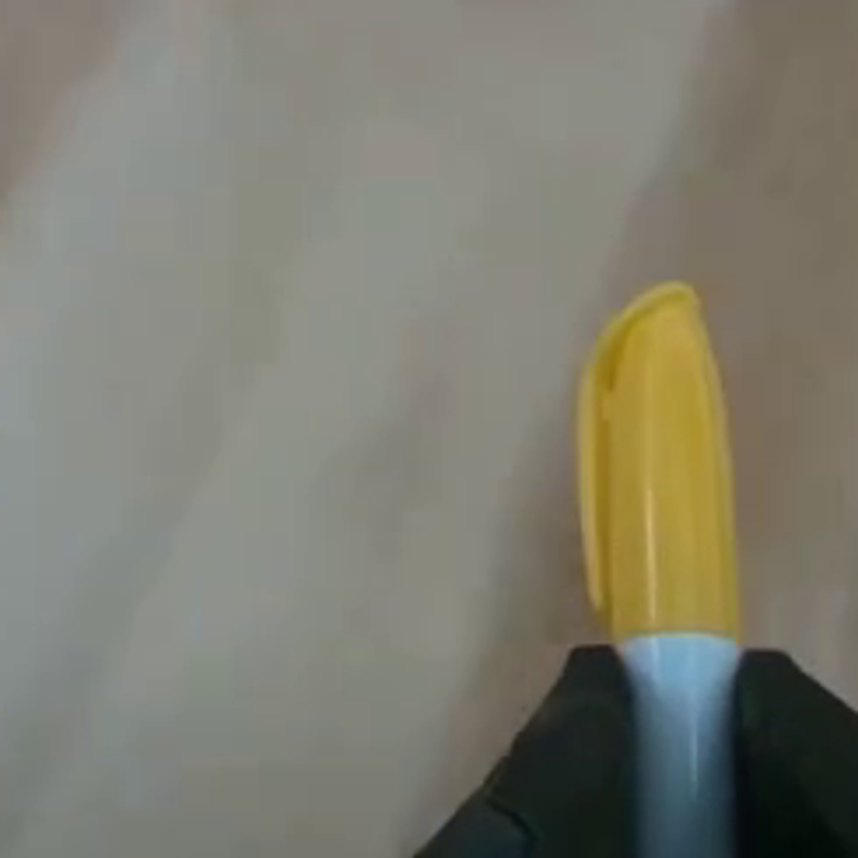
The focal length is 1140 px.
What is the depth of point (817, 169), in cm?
17.2
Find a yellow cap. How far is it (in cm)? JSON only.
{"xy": [649, 407], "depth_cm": 11.1}
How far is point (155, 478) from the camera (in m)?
0.15
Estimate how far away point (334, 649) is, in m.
0.14
